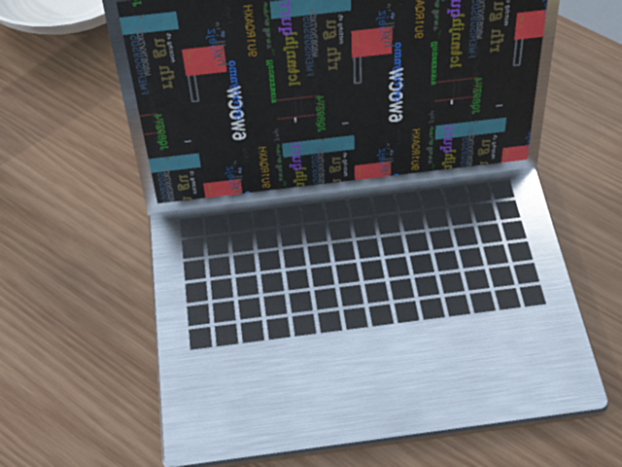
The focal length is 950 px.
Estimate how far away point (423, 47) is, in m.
0.677
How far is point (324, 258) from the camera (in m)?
0.723
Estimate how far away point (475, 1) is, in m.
0.658
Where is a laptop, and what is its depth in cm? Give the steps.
Pixel: (349, 223)
Edge pixels: (149, 235), (541, 186)
Size in pixels = sqrt((541 - 149)^2 + (235 - 186)^2) = 395 px
Real size: about 31.1 cm
Distance from the camera = focal length * real size / size in pixels = 950 * 31.1 / 395 = 74.8 cm
